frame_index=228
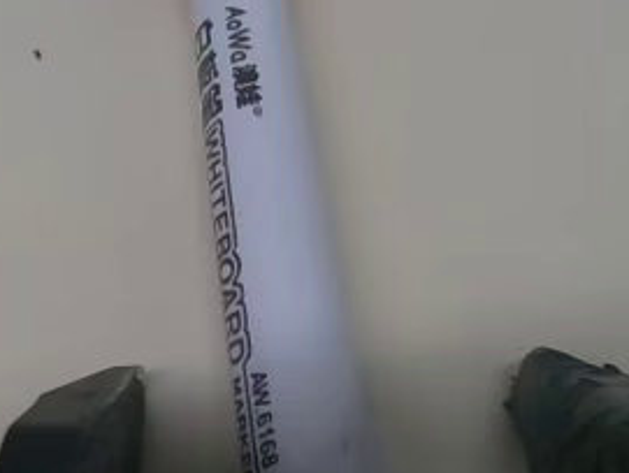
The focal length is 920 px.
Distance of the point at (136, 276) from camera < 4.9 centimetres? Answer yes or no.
no

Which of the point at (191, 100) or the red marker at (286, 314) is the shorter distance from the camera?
the red marker at (286, 314)

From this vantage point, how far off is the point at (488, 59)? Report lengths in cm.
13.5 centimetres

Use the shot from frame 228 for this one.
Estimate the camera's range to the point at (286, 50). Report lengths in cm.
12.3 centimetres

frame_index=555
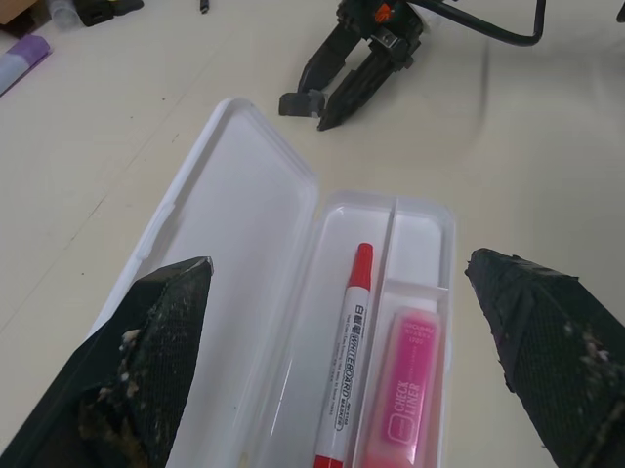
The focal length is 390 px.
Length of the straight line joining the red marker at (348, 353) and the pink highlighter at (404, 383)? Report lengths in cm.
3.2 centimetres

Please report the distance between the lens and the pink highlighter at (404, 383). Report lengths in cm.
18.9 centimetres

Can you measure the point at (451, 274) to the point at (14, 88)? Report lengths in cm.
45.3 centimetres

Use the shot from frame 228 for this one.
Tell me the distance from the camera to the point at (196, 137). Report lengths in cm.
12.7 centimetres

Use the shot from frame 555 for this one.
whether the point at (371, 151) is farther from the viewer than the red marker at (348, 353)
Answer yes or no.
yes

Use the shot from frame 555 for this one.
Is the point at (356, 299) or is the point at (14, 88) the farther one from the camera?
the point at (14, 88)

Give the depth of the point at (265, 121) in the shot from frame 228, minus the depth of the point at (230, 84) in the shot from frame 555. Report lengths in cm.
-24.1 centimetres

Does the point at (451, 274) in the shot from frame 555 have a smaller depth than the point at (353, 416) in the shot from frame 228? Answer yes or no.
no

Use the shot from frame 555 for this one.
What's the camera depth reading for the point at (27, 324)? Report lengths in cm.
24.3 centimetres

